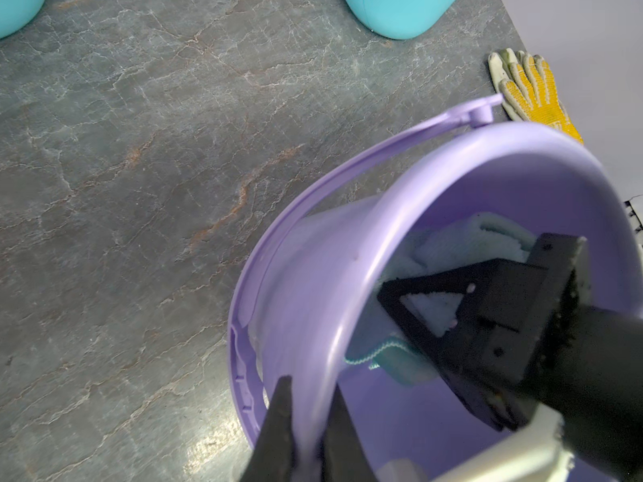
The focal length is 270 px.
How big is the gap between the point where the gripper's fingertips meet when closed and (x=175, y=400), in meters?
0.214

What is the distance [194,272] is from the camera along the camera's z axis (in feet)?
0.867

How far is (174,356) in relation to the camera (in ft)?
0.809

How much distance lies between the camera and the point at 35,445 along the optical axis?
0.201 meters

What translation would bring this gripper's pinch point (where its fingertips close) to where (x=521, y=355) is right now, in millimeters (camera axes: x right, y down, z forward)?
(91, -5, 26)

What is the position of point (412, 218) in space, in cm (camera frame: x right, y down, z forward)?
(2.3, -0.5, 7.2)

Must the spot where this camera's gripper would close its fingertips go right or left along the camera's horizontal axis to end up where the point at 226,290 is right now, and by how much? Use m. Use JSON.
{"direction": "left", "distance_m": 0.090}

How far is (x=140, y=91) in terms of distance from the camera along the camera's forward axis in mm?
271

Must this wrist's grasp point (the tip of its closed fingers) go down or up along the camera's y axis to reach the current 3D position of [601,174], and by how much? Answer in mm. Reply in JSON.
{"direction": "up", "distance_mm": 75}

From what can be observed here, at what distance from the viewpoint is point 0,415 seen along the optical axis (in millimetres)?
195

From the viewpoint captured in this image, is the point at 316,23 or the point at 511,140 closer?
the point at 511,140

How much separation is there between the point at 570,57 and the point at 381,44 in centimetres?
36.6

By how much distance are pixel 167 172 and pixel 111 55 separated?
0.133 m

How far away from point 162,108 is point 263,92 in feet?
0.382

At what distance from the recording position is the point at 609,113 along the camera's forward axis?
507 millimetres

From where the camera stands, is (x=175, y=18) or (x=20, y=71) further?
(x=175, y=18)

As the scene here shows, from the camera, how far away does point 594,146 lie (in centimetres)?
53.8

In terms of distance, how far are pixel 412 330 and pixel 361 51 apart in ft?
1.238

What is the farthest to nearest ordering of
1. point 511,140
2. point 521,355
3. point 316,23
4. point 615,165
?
point 615,165, point 316,23, point 521,355, point 511,140

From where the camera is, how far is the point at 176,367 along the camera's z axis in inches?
9.68

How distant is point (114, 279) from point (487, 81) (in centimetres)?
60.9

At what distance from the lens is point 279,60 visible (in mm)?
340

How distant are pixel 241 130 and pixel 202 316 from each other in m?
0.197

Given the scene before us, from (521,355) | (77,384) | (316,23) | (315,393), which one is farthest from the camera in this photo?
(316,23)

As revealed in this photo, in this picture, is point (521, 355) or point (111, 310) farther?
point (111, 310)

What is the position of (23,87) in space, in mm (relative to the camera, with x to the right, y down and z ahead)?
(-286, -138, 233)

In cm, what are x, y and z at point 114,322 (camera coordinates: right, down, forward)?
(-19.0, 7.0, 23.3)
